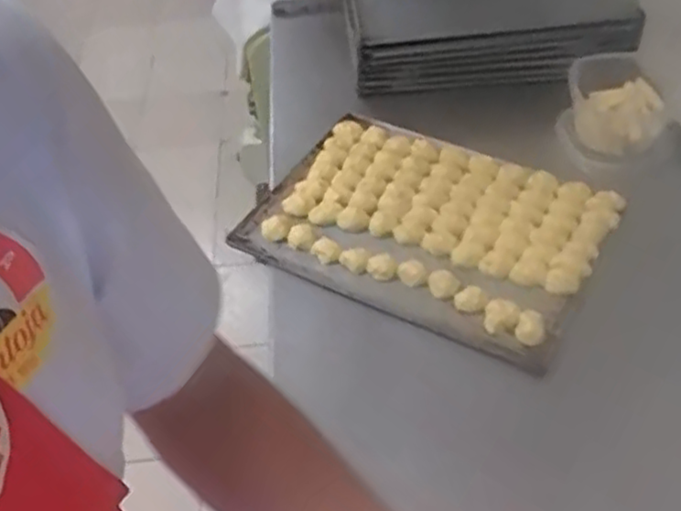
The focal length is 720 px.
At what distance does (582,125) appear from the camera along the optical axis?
109.3 centimetres

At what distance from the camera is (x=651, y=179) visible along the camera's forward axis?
95.6cm

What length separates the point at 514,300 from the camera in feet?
2.810

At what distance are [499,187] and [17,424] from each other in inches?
32.98

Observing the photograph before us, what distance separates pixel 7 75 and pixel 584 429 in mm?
840

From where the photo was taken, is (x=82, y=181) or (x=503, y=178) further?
(x=503, y=178)

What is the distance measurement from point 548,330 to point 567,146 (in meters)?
0.378

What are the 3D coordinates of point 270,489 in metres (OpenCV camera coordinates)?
(-0.048, 0.160, 0.496)

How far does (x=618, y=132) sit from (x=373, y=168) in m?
0.363

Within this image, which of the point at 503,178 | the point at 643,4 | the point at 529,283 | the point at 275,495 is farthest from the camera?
the point at 643,4

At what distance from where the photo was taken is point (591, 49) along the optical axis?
1.180 metres

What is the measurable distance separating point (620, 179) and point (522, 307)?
283mm

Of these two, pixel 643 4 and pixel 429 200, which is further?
pixel 643 4

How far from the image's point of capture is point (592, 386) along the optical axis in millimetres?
914

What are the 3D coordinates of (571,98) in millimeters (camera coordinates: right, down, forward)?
(345, -234, 1080)

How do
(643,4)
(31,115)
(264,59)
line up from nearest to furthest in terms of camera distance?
1. (31,115)
2. (643,4)
3. (264,59)

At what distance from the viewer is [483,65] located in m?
1.238

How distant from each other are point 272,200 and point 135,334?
0.690m

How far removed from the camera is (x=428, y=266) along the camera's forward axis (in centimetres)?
93.6

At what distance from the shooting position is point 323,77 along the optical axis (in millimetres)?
1490

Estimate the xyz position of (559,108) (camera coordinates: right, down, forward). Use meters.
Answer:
(0.339, -0.227, 1.120)

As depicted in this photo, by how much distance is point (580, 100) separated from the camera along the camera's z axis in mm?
1076

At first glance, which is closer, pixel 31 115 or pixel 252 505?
pixel 31 115
